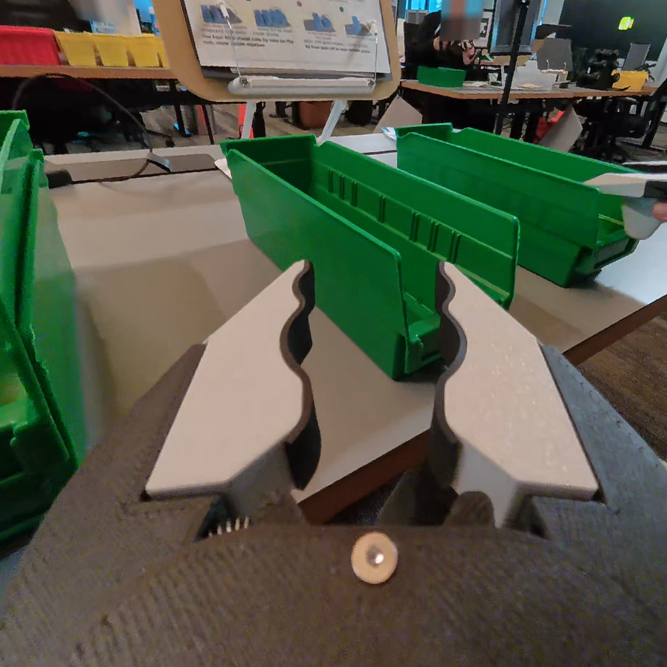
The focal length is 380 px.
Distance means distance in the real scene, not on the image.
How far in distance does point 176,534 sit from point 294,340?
0.048 m

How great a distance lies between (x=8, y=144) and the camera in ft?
0.792

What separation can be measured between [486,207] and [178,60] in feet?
1.410

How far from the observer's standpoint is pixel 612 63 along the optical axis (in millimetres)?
2764

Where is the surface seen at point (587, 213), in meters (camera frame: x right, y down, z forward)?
(0.223, -0.107, 0.296)

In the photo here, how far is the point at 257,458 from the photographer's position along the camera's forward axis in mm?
71

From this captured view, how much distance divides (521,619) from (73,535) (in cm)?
6.3

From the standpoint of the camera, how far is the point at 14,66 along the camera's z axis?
1343 mm

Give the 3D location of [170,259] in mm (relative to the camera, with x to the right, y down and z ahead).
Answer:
(-157, -79, 400)

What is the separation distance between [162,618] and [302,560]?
1.7 centimetres

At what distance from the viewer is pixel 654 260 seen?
0.396 m

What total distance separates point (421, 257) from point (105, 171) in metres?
0.559

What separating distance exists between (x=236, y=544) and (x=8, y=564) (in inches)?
7.60

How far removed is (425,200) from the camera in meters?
0.295

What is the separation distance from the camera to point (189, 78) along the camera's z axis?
18.20 inches

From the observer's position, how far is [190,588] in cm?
5.3

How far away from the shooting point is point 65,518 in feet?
0.220

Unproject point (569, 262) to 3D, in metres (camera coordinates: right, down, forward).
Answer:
(0.228, -0.071, 0.332)
